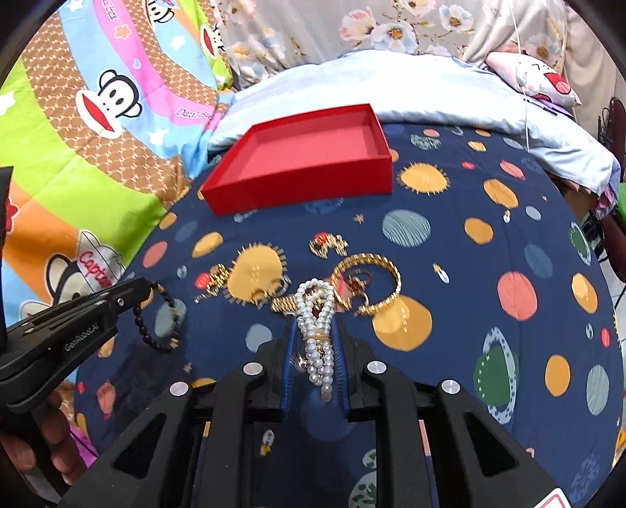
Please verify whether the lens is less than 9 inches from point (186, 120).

No.

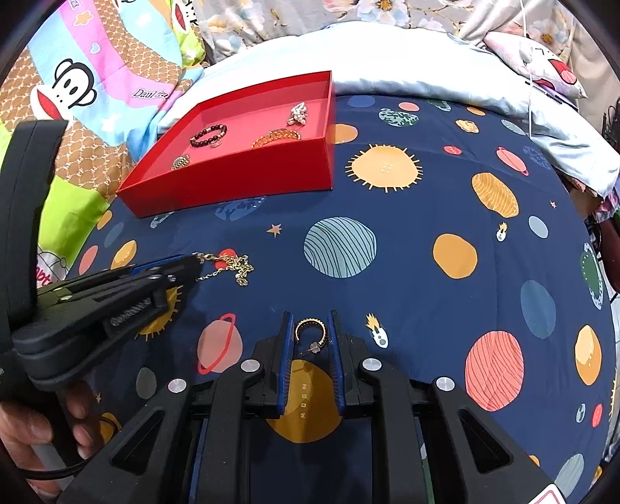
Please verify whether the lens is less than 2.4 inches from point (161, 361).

No.

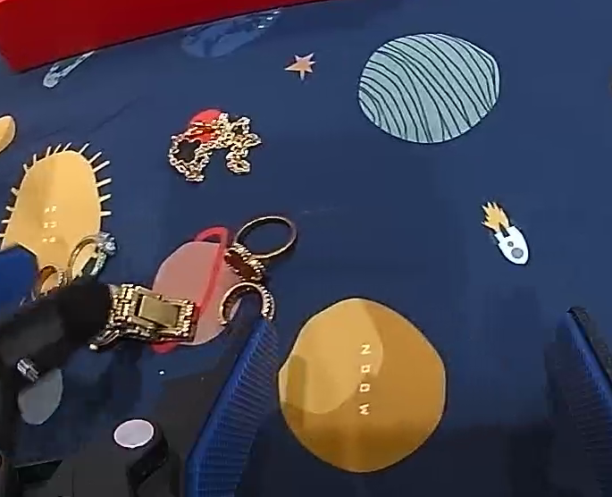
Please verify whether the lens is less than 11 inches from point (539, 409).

Yes.

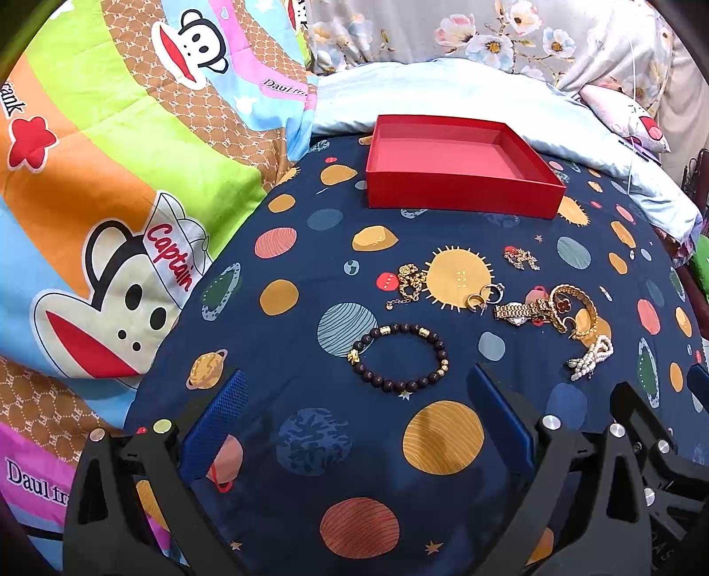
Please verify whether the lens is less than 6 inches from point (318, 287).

No.

